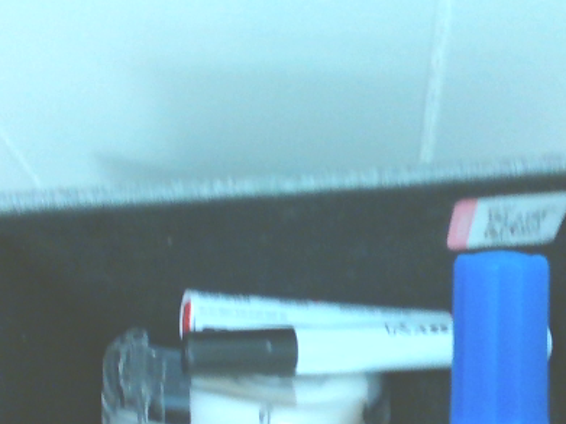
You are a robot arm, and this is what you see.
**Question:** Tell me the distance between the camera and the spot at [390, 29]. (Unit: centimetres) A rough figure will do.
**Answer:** 24 cm

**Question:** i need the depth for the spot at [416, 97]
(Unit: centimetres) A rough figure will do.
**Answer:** 27 cm

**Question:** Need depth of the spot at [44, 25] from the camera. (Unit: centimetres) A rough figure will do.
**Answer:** 26 cm

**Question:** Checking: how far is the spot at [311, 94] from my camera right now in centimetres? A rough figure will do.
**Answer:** 28 cm

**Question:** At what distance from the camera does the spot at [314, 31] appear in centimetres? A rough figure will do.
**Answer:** 25 cm

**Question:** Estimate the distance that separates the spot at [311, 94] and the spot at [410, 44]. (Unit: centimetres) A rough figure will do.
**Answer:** 4 cm

